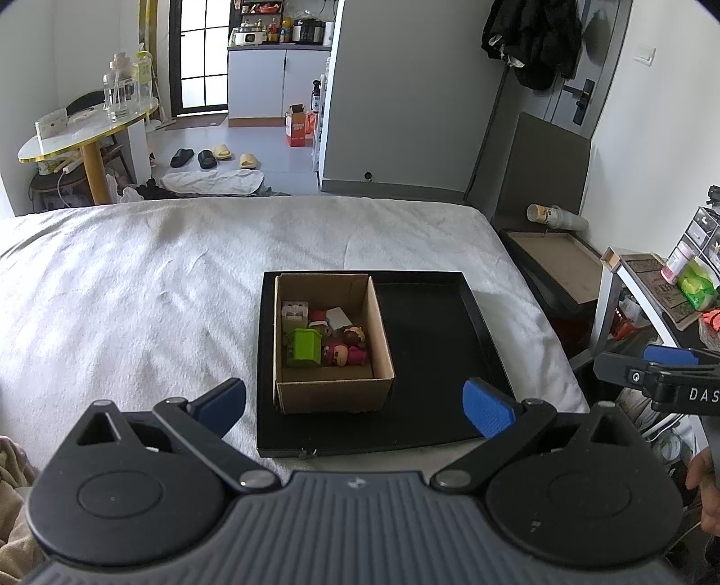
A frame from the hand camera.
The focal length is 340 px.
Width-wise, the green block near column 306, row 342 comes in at 51 millimeters.
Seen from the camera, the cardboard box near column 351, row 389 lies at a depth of 421 millimeters.
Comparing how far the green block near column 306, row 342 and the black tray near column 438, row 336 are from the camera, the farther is the black tray.
